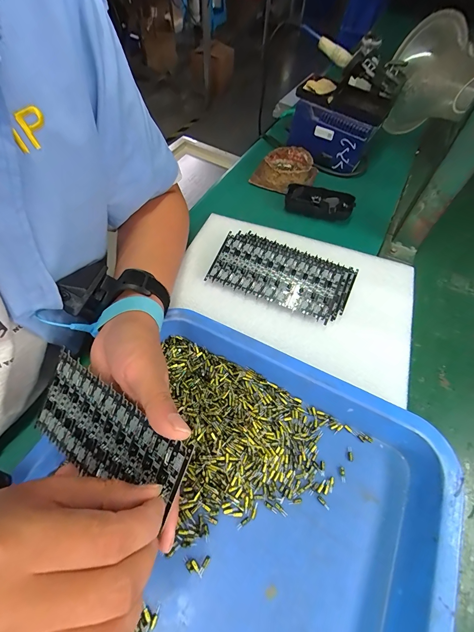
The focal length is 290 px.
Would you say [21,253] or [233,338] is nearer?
[21,253]

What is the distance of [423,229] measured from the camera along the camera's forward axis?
40.5cm

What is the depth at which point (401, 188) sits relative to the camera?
54.2 centimetres

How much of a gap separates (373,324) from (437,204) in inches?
7.14

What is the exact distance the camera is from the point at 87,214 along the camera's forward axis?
0.920 ft

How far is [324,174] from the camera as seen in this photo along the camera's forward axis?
1.826 ft

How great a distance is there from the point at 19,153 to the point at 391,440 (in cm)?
39.5

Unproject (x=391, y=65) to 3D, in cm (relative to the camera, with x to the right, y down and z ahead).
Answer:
(24.0, -38.8, 44.7)

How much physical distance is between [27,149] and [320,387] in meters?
0.31

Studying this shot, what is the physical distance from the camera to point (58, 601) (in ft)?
0.40

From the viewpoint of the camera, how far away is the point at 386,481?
27.6 centimetres

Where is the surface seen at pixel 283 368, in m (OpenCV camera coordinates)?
(0.049, 0.056, 0.304)

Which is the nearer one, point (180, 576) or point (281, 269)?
point (180, 576)

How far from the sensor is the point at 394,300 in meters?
0.38

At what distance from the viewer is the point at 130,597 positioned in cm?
13.3

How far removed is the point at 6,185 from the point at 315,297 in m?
0.31

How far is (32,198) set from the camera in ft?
0.72

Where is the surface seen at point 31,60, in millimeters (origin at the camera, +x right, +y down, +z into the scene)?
(-128, -160, 180)

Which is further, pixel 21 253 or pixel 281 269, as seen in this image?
pixel 281 269

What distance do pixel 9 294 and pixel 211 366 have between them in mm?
199

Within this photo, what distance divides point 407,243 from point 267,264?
23.0 cm

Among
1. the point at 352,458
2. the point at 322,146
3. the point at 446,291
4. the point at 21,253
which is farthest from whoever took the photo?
the point at 322,146

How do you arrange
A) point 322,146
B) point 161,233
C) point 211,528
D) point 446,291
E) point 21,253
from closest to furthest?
point 21,253 → point 211,528 → point 161,233 → point 446,291 → point 322,146
